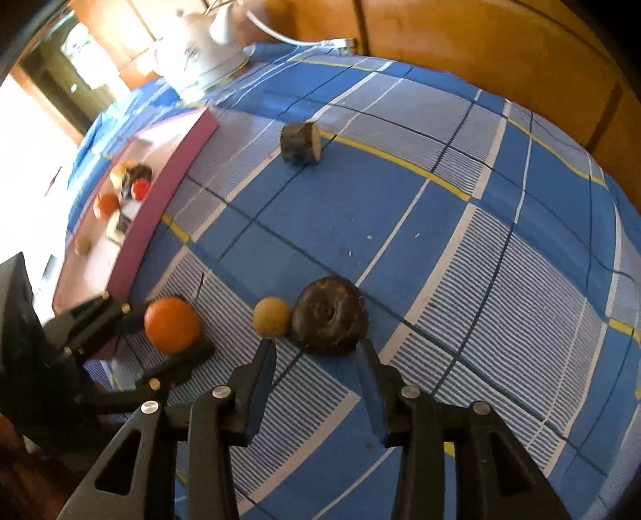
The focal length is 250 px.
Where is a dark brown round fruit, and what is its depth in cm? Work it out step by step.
Position in the image: (330, 320)
Endpoints: (330, 276), (330, 355)
Apparent span = 355 - 276 = 79 px
Actual span: about 4.3 cm
Depth = focal length * actual span / apparent span = 250 * 4.3 / 79 = 13.6 cm
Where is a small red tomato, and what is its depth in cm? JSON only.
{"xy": [141, 187], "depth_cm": 20.8}
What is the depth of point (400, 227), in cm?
16.0
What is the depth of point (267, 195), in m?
0.193
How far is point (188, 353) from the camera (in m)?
0.139
